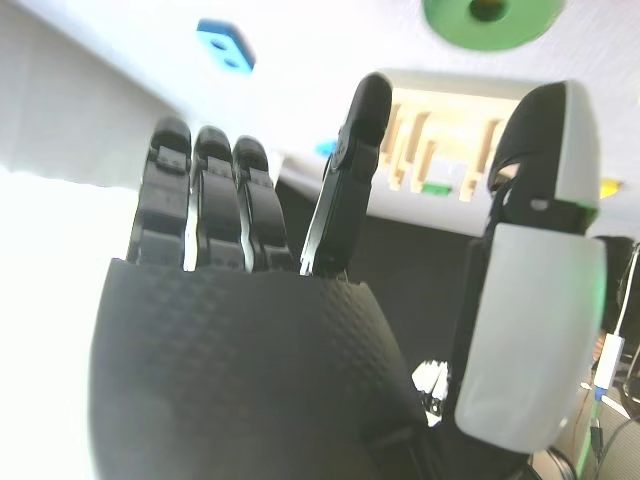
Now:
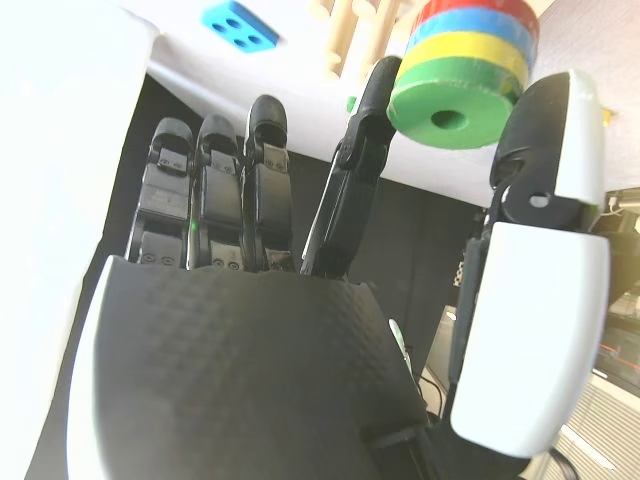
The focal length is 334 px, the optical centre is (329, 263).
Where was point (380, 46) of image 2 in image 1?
[421, 170]
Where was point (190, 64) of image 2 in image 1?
[304, 168]
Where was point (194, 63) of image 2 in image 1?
[307, 167]
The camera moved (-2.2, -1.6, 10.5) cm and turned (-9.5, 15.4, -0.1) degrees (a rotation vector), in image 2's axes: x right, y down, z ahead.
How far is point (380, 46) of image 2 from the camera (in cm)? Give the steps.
Same point in image 1: (421, 170)
Lens distortion: small
With the camera's turn undone = (421, 170) rotated by (9.5, -15.4, 0.1) degrees = (332, 112)
Parallax in y = 112 − 46 = 66 px
Pixels from centre = 112 − 263 = -151 px
Depth = (focal length × move down − pixels from centre × move ahead) ÷ parallax = (334 × (-1.6) − (-151) × 10.5) ÷ 66 = (-534.4 − (-1585.5)) ÷ 66 = 1051.1 ÷ 66 = 15.9 cm
